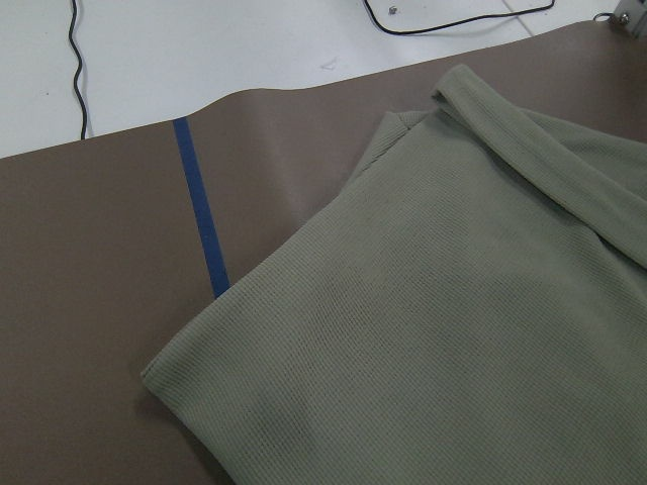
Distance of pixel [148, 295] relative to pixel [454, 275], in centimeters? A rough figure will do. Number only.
18
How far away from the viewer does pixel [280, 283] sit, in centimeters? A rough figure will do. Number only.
28
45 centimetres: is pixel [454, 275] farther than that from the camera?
no
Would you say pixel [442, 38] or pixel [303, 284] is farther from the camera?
pixel [442, 38]
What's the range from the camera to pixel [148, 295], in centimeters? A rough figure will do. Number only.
28
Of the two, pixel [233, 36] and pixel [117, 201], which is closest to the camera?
pixel [117, 201]
